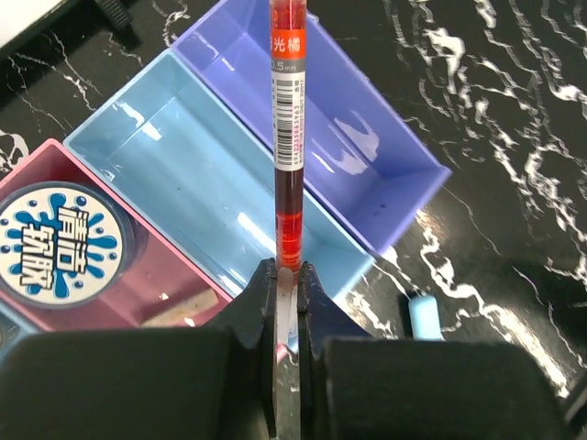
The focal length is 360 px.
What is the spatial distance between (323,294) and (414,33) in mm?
283

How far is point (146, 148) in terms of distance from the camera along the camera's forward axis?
24.9cm

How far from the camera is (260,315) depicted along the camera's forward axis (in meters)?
0.091

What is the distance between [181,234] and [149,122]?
8.2cm

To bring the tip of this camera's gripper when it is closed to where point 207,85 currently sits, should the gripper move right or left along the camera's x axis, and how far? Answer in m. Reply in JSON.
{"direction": "left", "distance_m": 0.045}

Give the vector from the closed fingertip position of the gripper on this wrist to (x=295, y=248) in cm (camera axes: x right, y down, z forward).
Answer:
(0.2, -1.0, -1.6)

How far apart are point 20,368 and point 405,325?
1.038 feet

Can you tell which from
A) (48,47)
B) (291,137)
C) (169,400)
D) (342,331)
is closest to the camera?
(169,400)

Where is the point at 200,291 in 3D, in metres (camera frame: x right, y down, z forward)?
(-0.069, 0.050, 0.261)

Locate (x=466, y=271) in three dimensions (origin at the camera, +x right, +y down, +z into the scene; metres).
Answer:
(0.157, 0.044, 0.326)

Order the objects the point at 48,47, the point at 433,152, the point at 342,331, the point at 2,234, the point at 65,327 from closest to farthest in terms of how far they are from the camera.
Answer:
the point at 342,331, the point at 2,234, the point at 65,327, the point at 48,47, the point at 433,152

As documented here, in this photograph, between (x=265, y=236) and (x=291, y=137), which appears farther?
(x=265, y=236)

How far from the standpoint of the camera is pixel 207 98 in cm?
20.3

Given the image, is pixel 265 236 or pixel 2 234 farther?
pixel 265 236

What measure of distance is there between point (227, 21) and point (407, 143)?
137 millimetres

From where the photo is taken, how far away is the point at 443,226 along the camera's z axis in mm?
318

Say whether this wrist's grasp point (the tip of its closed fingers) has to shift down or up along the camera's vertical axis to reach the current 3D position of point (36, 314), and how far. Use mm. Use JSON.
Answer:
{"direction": "down", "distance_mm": 27}

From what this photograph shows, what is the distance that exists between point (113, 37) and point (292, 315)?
9.05 inches

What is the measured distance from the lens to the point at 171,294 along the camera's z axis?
258 mm

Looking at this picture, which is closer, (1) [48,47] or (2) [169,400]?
(2) [169,400]

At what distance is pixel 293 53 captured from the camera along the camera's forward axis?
0.307 ft

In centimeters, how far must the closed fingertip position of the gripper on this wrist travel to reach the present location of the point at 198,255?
10.1

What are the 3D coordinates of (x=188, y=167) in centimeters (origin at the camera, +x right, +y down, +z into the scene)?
(-7.7, -4.0, 25.7)

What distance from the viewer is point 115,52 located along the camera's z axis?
245 millimetres

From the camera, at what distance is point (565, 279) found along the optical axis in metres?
0.357

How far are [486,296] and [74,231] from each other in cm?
33.6

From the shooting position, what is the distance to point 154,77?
7.79 inches
